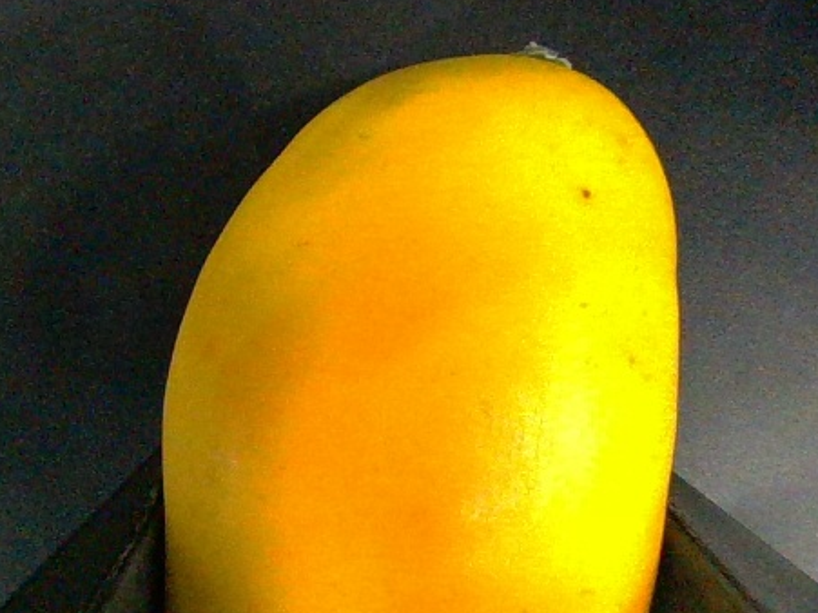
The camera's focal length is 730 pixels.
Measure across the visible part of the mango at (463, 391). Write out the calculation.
True span: about 5.4 cm
Opposite edges: (167, 384), (675, 397)
Apparent span = sqrt((675 - 167)^2 + (397 - 384)^2) = 508 px
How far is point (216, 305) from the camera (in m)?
0.077
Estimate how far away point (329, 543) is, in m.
0.067
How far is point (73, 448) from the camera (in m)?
0.126
